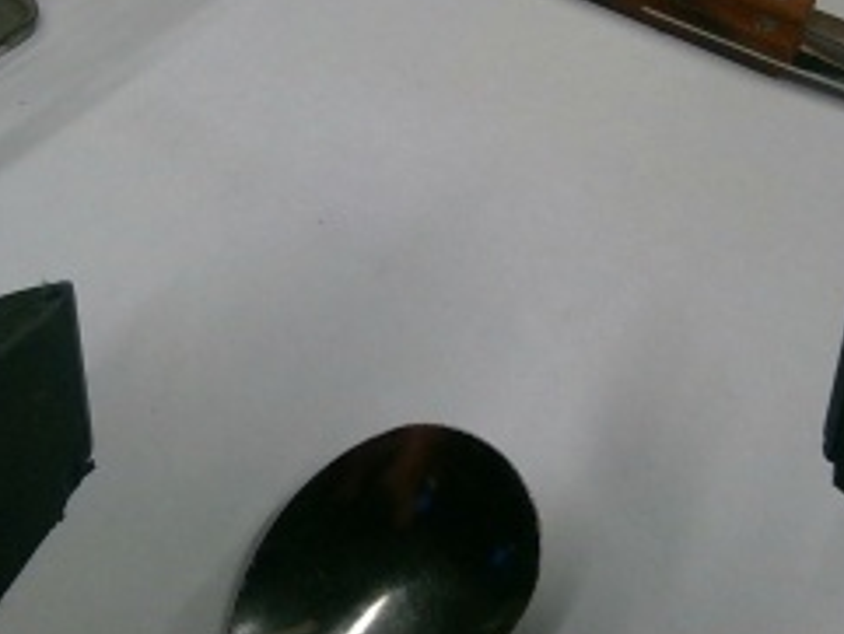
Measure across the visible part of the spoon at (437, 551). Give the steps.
Actual size ≈ 4.2 cm
Edges: (257, 551), (537, 551)
Size in pixels = 537 - 257 = 280 px
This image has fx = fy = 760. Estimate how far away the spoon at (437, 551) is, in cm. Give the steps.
Depth = focal length × actual size / size in pixels = 760 × 4.2 / 280 = 11.4 cm
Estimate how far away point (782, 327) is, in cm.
15.6
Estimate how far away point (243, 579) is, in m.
0.113
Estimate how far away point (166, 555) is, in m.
0.123
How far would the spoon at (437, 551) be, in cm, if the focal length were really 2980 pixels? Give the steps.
Depth = focal length × actual size / size in pixels = 2980 × 4.2 / 280 = 44.7 cm
